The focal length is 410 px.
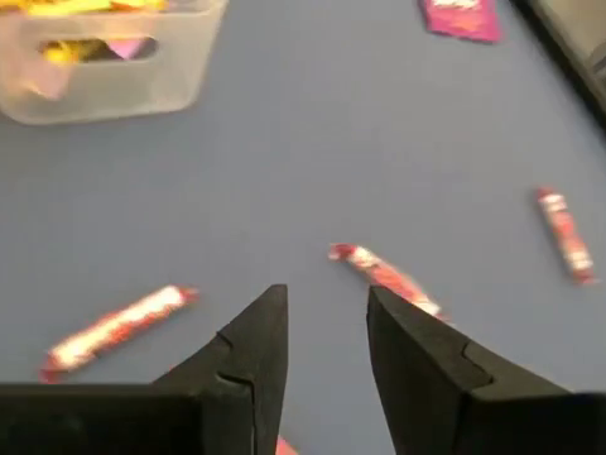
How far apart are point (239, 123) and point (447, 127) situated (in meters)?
0.181

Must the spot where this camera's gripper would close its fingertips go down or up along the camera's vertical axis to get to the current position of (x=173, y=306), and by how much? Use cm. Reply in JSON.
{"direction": "down", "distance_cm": 2.3}

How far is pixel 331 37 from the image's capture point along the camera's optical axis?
0.359 metres

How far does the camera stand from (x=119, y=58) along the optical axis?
0.735ft

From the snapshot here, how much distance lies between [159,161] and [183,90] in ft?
0.155

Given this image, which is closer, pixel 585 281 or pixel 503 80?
pixel 585 281

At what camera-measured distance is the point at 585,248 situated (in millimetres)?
341

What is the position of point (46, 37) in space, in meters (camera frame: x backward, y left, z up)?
(-0.184, 0.118, 0.087)

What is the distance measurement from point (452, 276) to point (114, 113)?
0.249 metres

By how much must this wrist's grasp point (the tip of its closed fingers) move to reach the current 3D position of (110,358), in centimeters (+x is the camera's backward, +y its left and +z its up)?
(-9.3, 10.5, -4.7)

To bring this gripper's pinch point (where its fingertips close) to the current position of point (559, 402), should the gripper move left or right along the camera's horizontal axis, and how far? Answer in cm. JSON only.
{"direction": "right", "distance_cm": 1.8}

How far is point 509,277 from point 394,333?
0.838ft

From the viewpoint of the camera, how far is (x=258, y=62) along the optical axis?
32.0 centimetres

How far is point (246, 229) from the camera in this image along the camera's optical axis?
25.6 cm

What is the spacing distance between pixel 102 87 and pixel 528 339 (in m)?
0.316

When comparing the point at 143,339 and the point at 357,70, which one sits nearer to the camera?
the point at 143,339

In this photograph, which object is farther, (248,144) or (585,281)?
(585,281)

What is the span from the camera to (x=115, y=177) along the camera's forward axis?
0.804 ft

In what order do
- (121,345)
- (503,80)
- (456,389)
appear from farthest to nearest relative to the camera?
(503,80) > (121,345) > (456,389)

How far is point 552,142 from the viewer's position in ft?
1.276

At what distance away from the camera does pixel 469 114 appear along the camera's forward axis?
1.213 ft

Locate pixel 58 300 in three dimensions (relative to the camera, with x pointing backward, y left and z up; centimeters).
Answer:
(-20.7, 12.7, -3.8)

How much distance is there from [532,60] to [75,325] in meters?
0.487

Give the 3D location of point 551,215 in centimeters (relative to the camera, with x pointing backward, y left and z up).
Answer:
(-33.5, -20.1, 1.0)

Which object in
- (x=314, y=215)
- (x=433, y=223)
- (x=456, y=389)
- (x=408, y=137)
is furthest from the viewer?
(x=408, y=137)

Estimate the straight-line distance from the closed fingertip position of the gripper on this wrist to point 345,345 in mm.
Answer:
145

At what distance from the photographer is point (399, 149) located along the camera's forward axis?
1.067 feet
